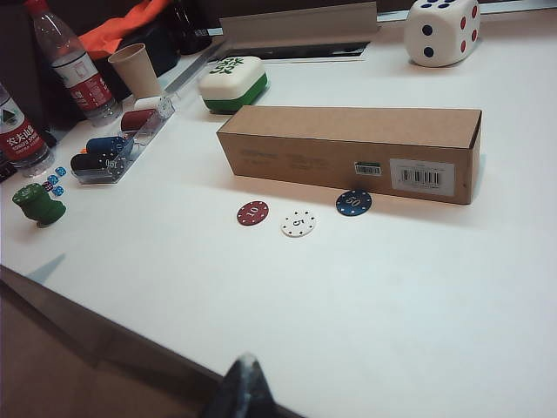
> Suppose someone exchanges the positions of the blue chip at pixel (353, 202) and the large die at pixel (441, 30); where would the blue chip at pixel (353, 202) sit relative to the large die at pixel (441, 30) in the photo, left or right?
right
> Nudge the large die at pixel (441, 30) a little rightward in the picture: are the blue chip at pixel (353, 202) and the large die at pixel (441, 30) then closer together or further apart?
further apart
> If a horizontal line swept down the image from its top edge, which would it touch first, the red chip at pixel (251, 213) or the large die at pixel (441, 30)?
the large die
